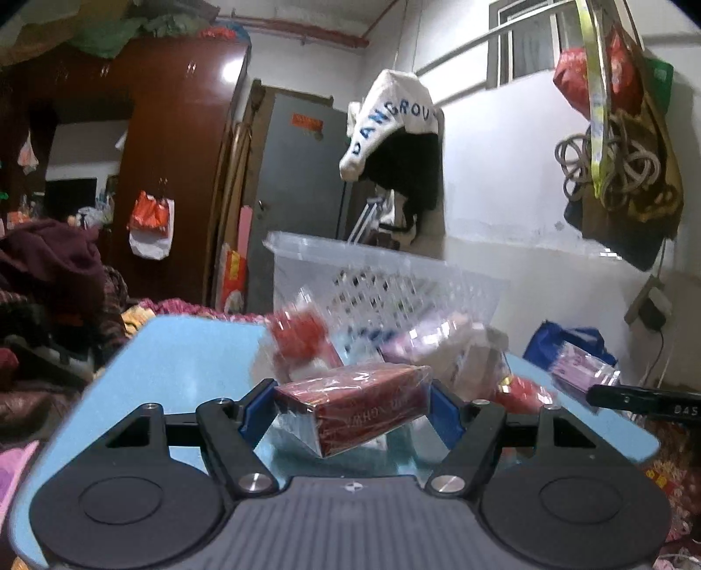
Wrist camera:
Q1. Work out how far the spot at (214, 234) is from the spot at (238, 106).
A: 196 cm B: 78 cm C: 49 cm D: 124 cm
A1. D

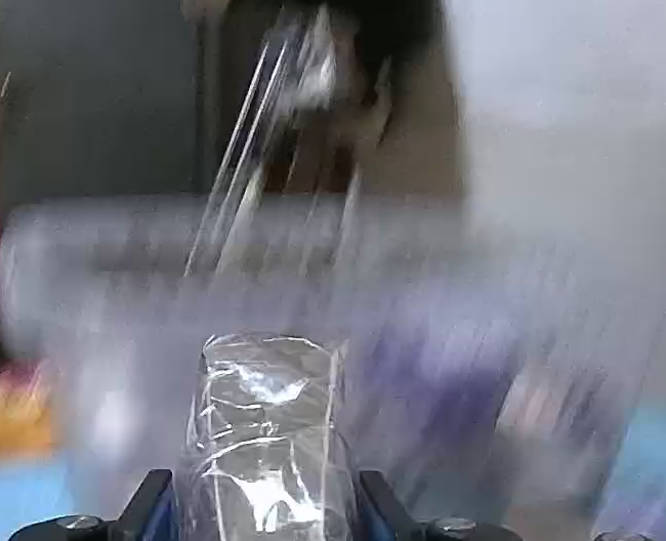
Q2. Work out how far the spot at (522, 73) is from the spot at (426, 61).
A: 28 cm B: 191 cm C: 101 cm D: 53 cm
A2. A

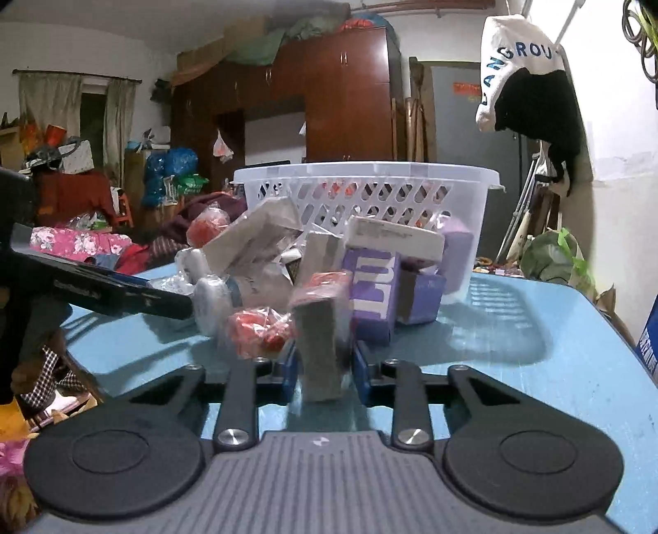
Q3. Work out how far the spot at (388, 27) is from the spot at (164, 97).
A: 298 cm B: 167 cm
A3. A

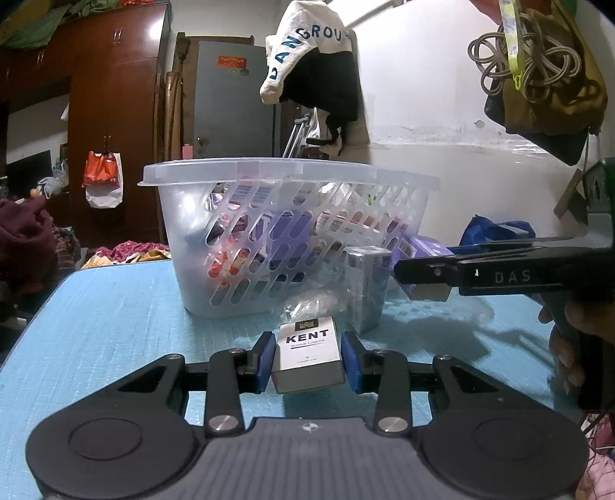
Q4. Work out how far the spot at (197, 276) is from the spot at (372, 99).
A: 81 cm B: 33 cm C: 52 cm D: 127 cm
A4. D

